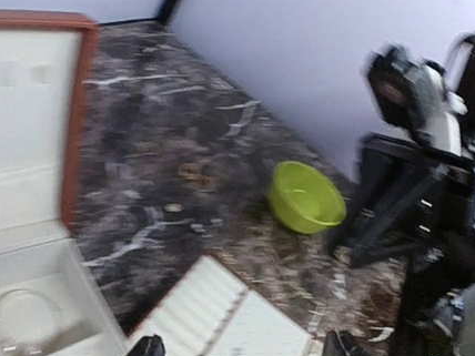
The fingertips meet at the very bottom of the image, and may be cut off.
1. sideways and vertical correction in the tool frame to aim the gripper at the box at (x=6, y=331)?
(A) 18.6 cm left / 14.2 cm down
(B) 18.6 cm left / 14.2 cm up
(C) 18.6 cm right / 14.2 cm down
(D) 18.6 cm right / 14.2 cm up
A
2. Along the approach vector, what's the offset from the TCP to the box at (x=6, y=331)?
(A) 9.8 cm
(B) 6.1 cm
A
